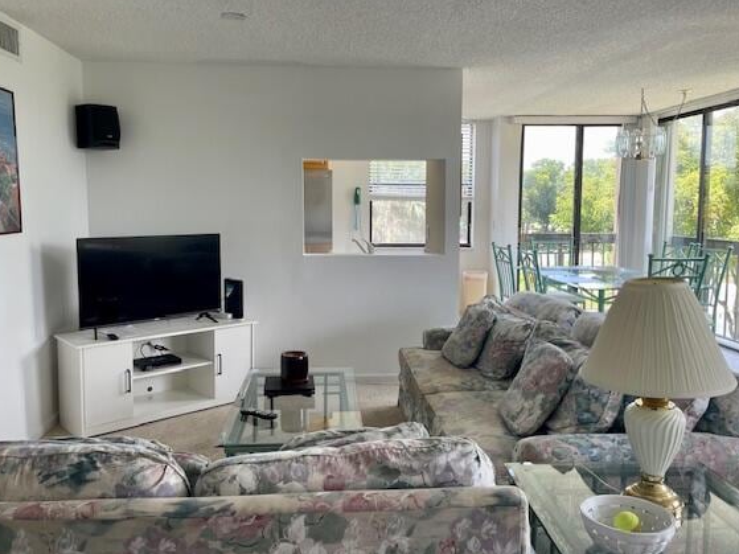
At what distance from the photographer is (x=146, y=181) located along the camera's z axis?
459cm

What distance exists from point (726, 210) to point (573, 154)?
1949 millimetres

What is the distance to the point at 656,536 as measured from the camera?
1564 mm

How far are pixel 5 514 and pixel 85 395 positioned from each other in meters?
2.66

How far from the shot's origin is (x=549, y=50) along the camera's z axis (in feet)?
13.4

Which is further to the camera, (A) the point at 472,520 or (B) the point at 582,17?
(B) the point at 582,17

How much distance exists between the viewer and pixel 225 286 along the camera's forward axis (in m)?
4.54

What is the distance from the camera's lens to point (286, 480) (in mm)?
1435

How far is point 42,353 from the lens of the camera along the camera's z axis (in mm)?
3866

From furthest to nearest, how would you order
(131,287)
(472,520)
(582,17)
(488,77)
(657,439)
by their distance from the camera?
(488,77)
(131,287)
(582,17)
(657,439)
(472,520)

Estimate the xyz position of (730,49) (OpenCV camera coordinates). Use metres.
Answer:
(2.44, -1.54, 4.17)

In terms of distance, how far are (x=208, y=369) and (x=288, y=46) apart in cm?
227

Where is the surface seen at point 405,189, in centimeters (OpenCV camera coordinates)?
(41, -101, 716)

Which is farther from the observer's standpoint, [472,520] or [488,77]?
[488,77]

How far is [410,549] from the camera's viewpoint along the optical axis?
53.9 inches

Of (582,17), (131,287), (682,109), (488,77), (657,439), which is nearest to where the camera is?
(657,439)

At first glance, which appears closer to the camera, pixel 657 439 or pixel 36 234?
pixel 657 439

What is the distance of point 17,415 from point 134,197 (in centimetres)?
175

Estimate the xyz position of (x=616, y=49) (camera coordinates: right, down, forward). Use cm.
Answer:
(164, -151, 410)

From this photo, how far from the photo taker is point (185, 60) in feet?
14.4

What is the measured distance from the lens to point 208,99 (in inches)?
181

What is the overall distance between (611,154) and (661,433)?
21.0 feet

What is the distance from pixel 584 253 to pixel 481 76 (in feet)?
11.5
